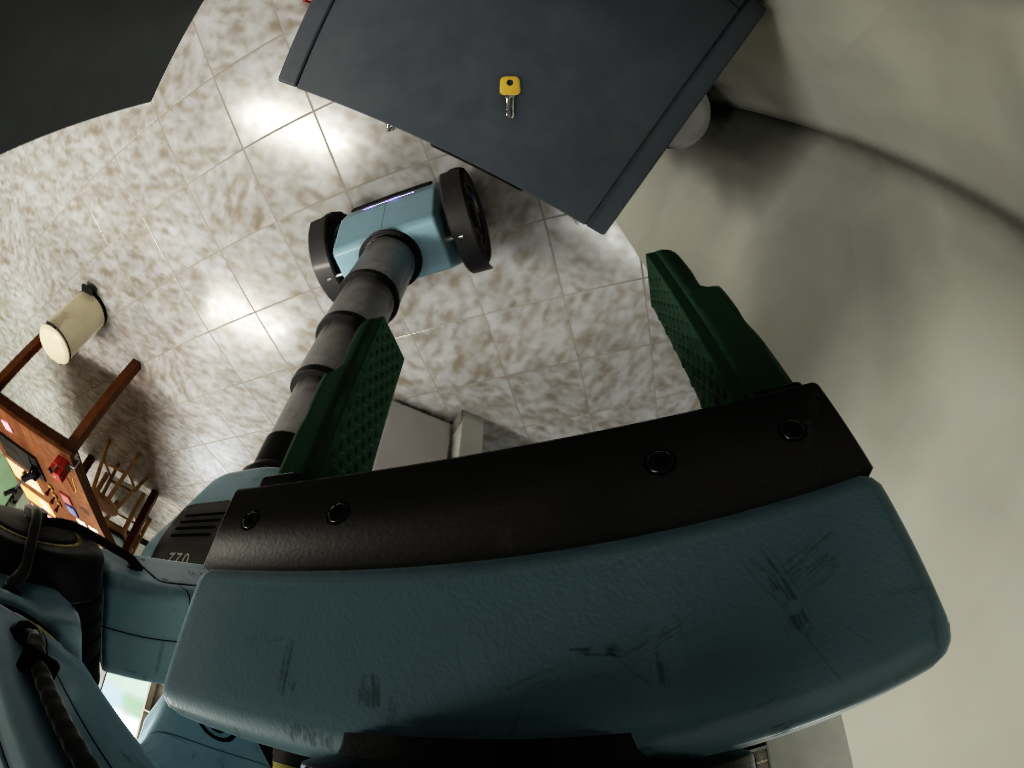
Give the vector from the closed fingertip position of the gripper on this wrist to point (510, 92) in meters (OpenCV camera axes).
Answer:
(-0.003, -0.298, 0.274)

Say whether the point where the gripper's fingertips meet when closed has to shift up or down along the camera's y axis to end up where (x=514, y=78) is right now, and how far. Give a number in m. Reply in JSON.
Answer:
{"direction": "up", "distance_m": 0.312}

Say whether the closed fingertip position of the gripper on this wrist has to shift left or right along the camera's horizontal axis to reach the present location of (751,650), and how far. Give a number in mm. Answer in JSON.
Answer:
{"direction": "right", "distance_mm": 23}

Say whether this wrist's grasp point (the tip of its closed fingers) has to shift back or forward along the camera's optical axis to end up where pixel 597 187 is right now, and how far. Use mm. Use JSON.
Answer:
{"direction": "forward", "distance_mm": 348}

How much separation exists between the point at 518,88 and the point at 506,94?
0.050 feet

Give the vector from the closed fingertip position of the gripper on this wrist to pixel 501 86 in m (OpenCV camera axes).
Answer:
(-0.013, -0.304, 0.270)

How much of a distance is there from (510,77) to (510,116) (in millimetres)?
47

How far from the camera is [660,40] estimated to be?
0.379 metres

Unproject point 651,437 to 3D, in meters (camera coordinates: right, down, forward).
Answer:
(0.020, 0.008, 0.063)

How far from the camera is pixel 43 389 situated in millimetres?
2054

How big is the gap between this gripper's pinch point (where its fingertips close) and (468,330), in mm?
1730

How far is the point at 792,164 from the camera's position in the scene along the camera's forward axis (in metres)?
0.670

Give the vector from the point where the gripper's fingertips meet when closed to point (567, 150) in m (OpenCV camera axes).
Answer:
(0.063, -0.246, 0.320)

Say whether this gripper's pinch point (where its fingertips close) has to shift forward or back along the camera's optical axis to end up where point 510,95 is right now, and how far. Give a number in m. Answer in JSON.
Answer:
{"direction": "forward", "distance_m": 0.277}

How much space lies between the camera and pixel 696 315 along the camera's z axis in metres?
0.104

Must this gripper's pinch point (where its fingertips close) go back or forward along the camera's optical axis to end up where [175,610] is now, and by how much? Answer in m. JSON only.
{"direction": "forward", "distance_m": 0.031}

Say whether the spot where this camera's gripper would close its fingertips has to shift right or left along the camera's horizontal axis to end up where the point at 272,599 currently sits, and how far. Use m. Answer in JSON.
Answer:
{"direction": "left", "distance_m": 0.038}

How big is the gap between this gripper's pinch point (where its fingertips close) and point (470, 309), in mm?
1677

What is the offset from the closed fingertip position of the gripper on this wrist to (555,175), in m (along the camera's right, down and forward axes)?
(0.050, -0.222, 0.340)

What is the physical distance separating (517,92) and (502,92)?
1.7 cm
